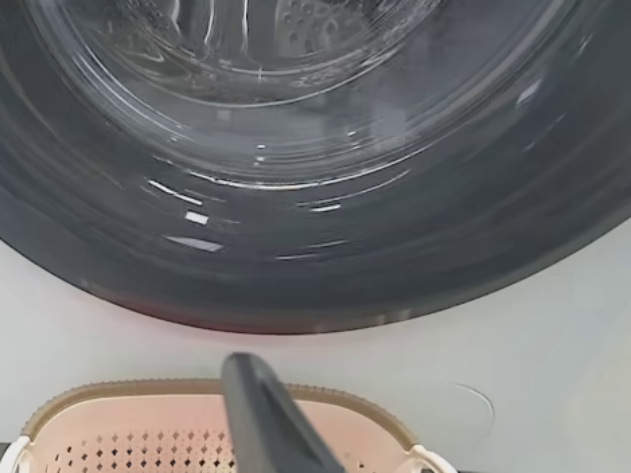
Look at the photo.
Answer this for the image: the basket at column 184, row 391 closer to the camera than the spot at column 129, row 53? Format: JSON
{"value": false}
Answer this for the image: the spot at column 576, row 337 closer to the camera than the spot at column 11, row 273? Format: JSON
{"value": false}
How much distance separates the camera from the spot at column 170, row 274 (cm)? Format: JSON
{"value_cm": 41.2}
How far off is the spot at column 602, row 156 from whoever took this picture (cm)? Format: JSON
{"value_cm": 41.4}
How far is the basket at column 184, row 391 to the spot at column 129, row 53 (cm)? Format: JSON
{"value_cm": 24.5}
depth from camera for the spot at column 408, row 98
(in cm) Format: JSON
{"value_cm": 44.3}
